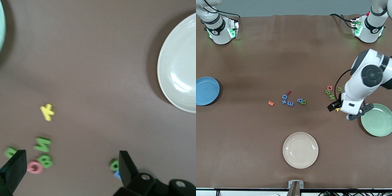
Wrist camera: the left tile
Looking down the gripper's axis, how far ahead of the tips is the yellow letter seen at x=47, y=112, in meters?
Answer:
roughly 0.175 meters
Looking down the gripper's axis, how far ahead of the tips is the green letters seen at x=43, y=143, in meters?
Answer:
roughly 0.186 meters
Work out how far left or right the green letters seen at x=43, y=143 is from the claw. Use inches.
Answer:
3.1 inches left
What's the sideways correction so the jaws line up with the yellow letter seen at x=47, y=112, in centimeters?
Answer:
6.4 centimeters left
